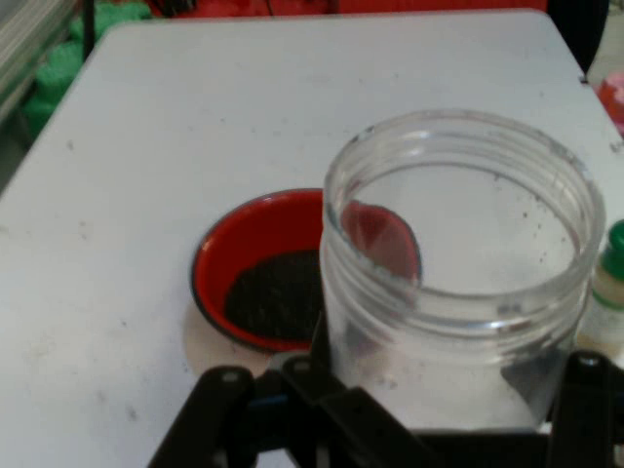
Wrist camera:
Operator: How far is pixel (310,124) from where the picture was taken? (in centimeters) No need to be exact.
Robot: 63 centimeters
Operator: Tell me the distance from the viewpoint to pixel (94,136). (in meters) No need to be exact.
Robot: 0.63 meters
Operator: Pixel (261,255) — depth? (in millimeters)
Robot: 460 millimeters
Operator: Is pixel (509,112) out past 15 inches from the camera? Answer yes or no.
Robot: Yes
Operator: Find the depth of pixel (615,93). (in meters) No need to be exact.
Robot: 1.00 meters
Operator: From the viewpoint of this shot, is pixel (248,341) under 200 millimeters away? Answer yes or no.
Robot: No
